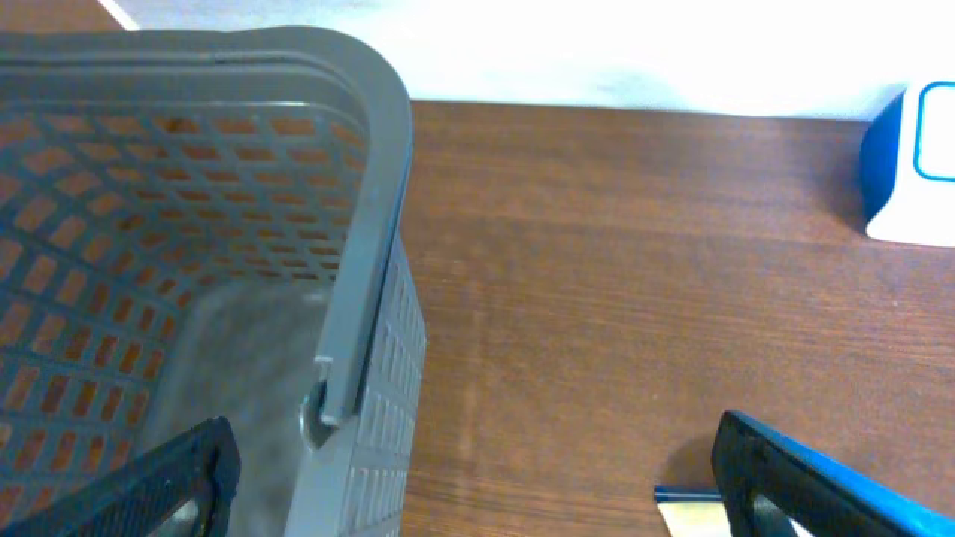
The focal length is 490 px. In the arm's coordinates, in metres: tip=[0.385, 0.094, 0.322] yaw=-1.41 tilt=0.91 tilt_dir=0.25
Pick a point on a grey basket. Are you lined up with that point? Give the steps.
Grey basket: pixel (206, 146)
Where the gripper would land if lowered vertically: (523, 487)
Error right in the picture ≈ -0.199 m
Error up in the picture ≈ 0.201 m
Picture right, in the arm's axes = (cos(yaw), sin(yaw)) = (cos(-1.41), sin(-1.41)) = (0.160, -0.987)
Picture up, in the arm's axes = (-sin(yaw), cos(yaw)) = (0.987, 0.160)
Move = error right · picture right + error up · picture up = -0.199 · (0.160, -0.987) + 0.201 · (0.987, 0.160) = (0.167, 0.229) m
Goal = tip + move = (0.385, 0.094) + (0.167, 0.229) = (0.552, 0.323) m
Distance to move = √(0.167² + 0.229²) = 0.283 m
Lined up (within 0.02 m)? 0.283 ≥ 0.02, so no
